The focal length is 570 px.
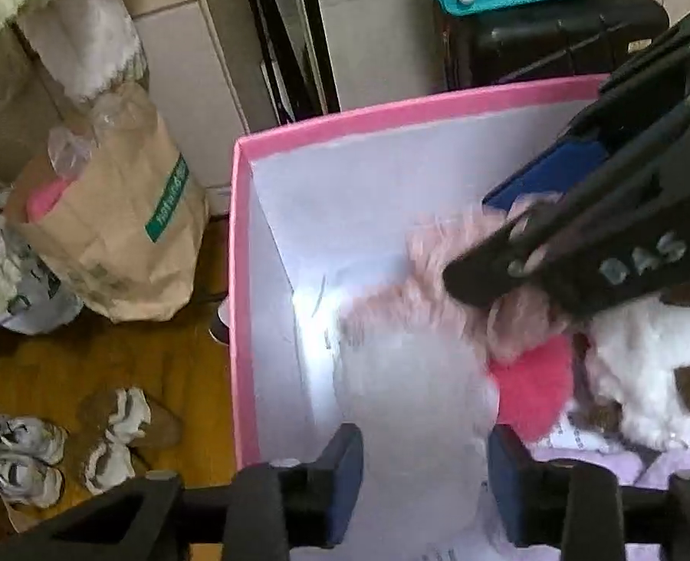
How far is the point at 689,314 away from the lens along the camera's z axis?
0.18 metres

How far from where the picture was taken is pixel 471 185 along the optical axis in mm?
250

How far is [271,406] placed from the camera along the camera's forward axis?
0.18 metres

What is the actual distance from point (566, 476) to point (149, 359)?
1122 millimetres

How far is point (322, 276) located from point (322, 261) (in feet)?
0.03

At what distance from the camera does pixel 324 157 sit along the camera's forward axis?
231 millimetres

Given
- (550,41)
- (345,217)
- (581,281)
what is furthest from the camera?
(550,41)

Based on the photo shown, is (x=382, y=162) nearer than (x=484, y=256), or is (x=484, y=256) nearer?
(x=484, y=256)

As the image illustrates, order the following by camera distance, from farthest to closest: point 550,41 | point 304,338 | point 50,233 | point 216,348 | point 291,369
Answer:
point 216,348 → point 50,233 → point 550,41 → point 304,338 → point 291,369

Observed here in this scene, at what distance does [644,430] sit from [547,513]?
0.11 meters

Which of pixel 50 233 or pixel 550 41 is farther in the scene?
pixel 50 233

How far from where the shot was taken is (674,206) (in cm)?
9.3

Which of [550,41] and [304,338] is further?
[550,41]

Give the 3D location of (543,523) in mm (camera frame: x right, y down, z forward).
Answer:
(37, 47, 98)

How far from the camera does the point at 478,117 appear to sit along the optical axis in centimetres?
22.3

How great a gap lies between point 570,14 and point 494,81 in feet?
0.50

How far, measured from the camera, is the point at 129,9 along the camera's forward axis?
915mm

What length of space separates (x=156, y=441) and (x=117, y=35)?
723 millimetres

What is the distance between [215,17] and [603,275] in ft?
3.38

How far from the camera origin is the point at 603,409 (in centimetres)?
20.3

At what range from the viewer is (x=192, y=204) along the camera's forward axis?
1.00 metres

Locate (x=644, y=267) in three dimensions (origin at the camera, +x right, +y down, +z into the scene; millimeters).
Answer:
(62, -3, 108)

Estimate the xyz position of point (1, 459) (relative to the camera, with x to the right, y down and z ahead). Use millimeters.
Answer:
(-698, 340, 954)
